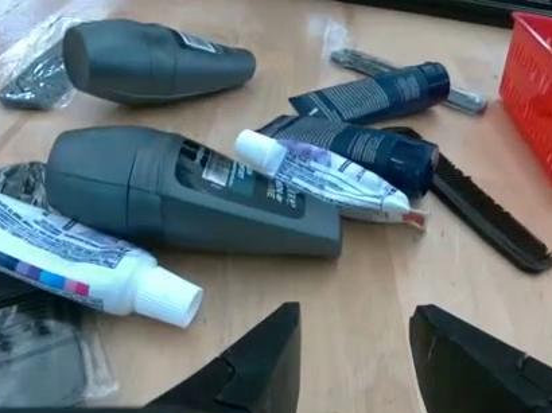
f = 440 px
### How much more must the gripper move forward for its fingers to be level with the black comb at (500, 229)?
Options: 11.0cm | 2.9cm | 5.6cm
11.0cm

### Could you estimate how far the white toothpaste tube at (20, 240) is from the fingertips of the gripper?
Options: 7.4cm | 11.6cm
11.6cm

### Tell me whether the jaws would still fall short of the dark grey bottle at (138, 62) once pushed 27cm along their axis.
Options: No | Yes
No

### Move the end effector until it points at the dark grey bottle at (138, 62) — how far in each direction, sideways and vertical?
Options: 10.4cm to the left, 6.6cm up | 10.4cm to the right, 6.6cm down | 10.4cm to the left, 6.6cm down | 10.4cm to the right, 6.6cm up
10.4cm to the left, 6.6cm up

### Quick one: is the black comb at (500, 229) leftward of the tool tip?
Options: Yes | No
No

